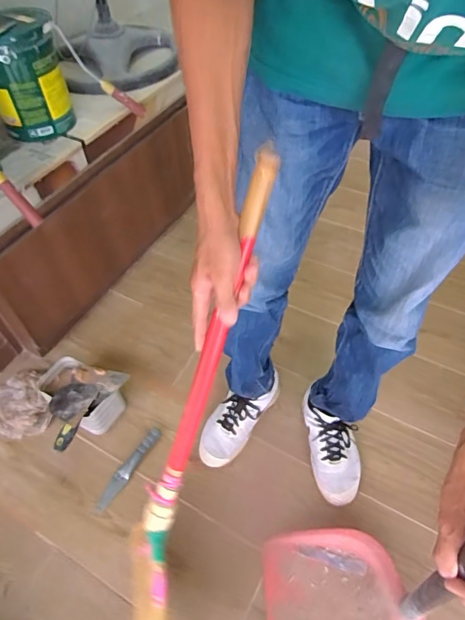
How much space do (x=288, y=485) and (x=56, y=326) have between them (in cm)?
71.4

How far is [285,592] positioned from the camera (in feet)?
2.69

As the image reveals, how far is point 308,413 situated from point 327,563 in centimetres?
29.0

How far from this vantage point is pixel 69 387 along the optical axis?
1.00 m

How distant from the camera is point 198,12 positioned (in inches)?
15.51

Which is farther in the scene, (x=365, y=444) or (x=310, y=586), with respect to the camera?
(x=365, y=444)

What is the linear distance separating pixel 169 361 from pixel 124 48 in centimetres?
88.7

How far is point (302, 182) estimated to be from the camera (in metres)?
0.57

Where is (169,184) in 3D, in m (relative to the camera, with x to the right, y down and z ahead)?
(-0.195, -0.387, 1.328)

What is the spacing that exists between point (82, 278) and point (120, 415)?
0.38 meters

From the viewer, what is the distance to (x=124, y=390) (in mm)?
1096

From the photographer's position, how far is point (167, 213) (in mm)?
1383

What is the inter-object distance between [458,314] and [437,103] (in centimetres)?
93.8

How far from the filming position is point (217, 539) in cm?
96.5

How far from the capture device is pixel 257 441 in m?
1.07

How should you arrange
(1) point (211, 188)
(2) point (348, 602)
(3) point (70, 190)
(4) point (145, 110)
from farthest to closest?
(4) point (145, 110) > (3) point (70, 190) > (2) point (348, 602) > (1) point (211, 188)

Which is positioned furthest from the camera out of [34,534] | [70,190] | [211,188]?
[70,190]

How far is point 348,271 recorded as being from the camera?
143.7 cm

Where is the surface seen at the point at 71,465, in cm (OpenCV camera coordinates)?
(-37.3, 36.1, 99.9)

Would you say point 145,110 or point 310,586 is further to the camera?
point 145,110

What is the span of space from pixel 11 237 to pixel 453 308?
115.7 centimetres

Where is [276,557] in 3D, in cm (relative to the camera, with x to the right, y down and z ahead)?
(8.8, 49.1, 85.6)

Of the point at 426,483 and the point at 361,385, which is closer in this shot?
the point at 361,385
